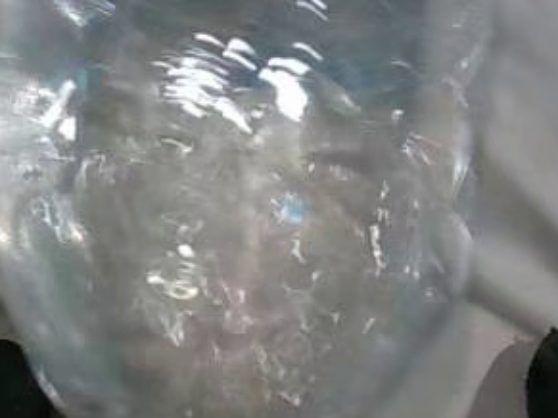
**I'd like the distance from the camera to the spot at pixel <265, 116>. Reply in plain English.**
Seen from the camera, the spot at pixel <265, 116> lies at a depth of 0.093 meters.

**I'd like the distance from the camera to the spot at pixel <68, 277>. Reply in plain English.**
Seen from the camera, the spot at pixel <68, 277> lies at a depth of 0.082 meters.

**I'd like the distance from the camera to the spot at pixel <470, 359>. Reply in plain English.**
Seen from the camera, the spot at pixel <470, 359> lies at a depth of 0.107 meters.

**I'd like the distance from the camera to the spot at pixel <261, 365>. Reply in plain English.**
Seen from the camera, the spot at pixel <261, 365> lies at a depth of 0.080 meters.

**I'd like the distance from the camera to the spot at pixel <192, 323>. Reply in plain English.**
Seen from the camera, the spot at pixel <192, 323> lies at a depth of 0.080 meters.

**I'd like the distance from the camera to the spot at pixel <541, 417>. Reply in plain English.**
Seen from the camera, the spot at pixel <541, 417> lies at a depth of 0.095 meters.

